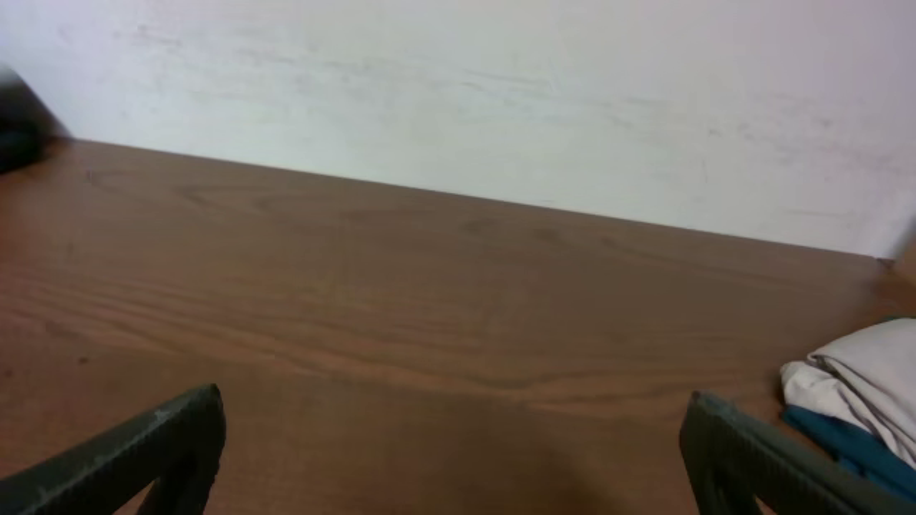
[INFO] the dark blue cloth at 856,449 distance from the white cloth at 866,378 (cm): 4.9
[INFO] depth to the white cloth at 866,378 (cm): 31.5
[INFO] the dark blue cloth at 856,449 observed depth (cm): 30.2
